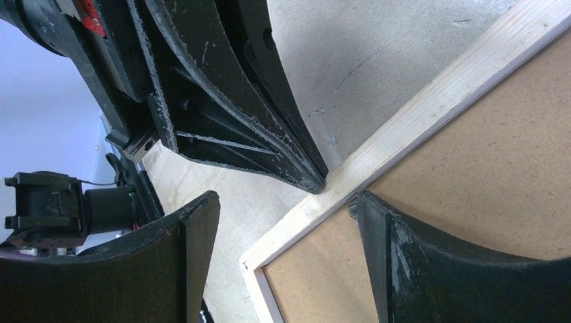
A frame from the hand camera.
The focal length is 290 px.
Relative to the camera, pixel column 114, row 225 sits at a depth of 399 millimetres.
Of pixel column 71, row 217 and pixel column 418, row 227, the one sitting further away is pixel column 71, row 217.
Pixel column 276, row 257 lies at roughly 207 millimetres from the camera.
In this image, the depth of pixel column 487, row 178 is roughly 116 millimetres.
